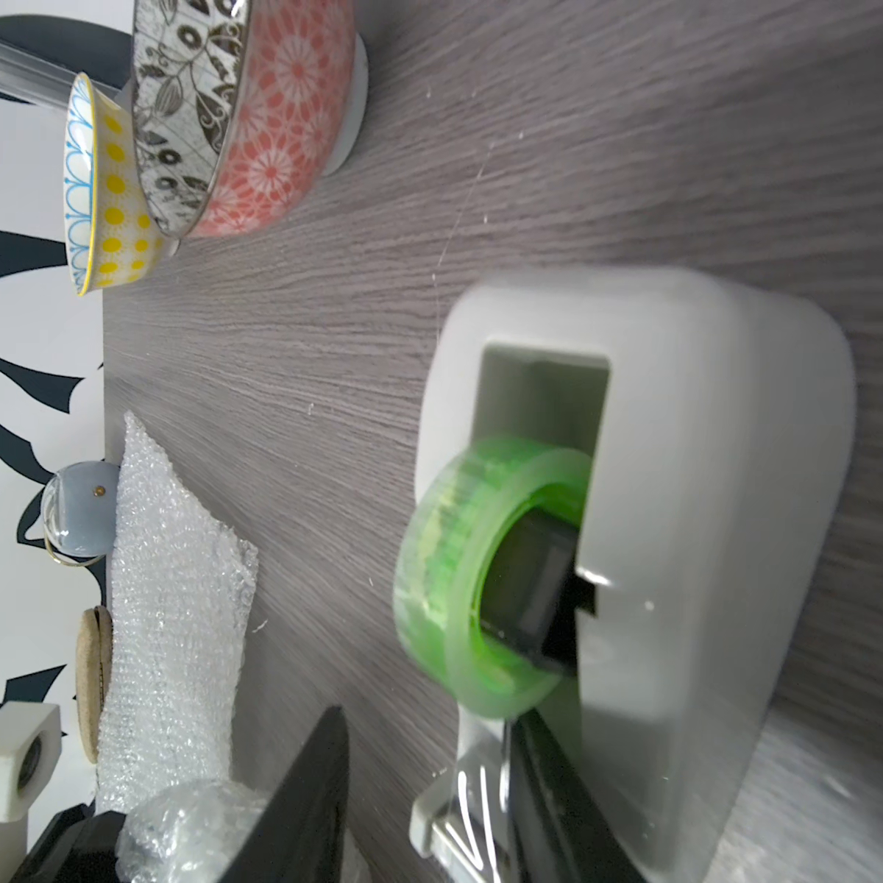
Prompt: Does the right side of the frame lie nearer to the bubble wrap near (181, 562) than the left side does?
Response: No.

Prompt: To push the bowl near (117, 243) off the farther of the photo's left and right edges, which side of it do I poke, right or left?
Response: Left.

